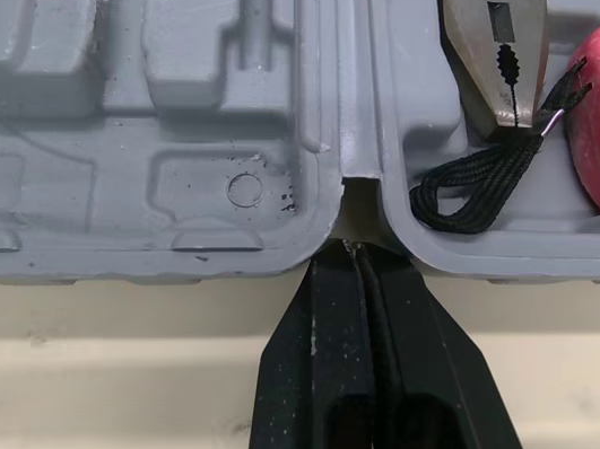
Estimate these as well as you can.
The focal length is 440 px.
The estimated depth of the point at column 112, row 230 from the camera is 97 mm.
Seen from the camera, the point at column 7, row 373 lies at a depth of 100 mm.
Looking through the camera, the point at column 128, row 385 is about 99 mm away.
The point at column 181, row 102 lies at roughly 98 mm from the camera.
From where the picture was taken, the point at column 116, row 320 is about 103 mm away.
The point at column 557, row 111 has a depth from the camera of 101 mm.
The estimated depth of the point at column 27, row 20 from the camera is 94 mm.
